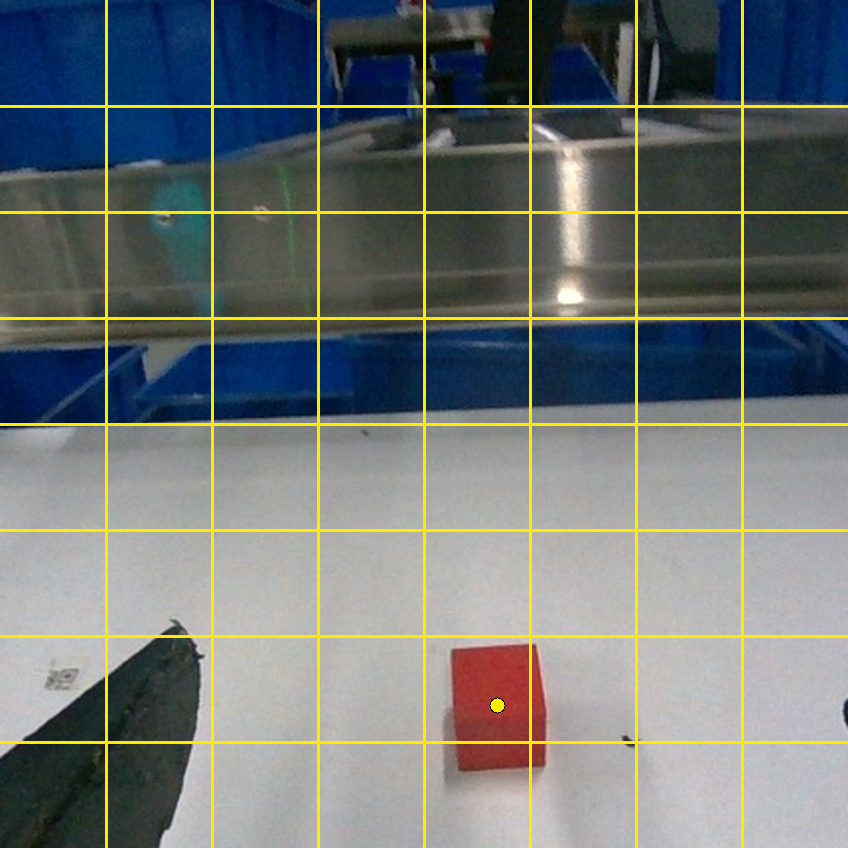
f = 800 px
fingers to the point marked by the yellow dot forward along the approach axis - 141 mm
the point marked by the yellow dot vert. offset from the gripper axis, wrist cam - down: 153 mm
